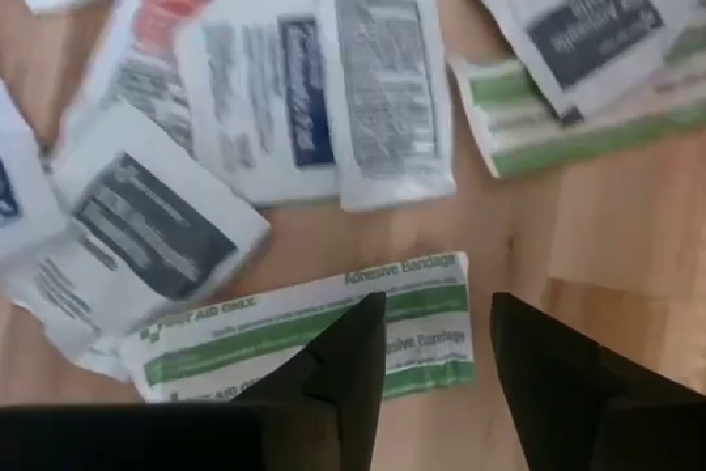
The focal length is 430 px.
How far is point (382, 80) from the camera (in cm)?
10.5
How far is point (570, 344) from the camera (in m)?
0.07
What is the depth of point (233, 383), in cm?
10.3
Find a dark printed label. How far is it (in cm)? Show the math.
Pixel: (168, 242)
Opposite edges: (97, 180), (206, 278)
Size in the image = √((206 − 97)² + (278 − 180)²) = 147 px
Physical size ≈ 3.4 cm
Depth = focal length × physical size / size in the image = 430 × 3.4 / 147 = 9.9 cm
